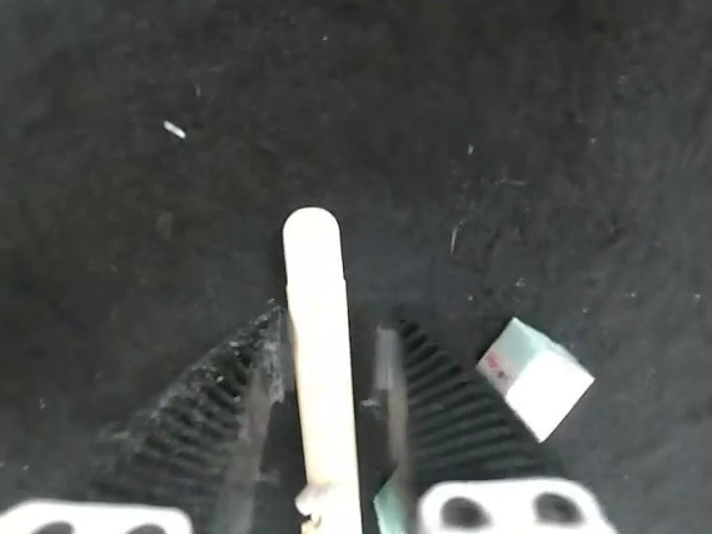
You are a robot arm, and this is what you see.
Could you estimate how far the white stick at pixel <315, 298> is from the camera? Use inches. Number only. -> 5
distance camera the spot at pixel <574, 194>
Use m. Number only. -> 0.13
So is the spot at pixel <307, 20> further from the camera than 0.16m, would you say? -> no
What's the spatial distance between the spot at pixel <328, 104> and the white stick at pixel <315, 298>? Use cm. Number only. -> 4
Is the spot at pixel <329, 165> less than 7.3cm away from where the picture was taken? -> no
